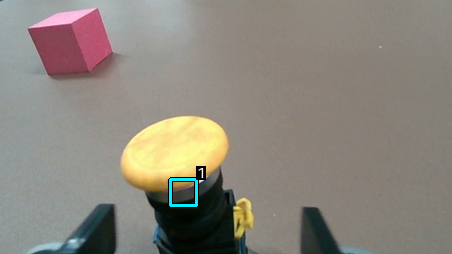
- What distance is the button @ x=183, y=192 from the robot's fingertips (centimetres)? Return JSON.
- {"estimate_cm": 6.3}
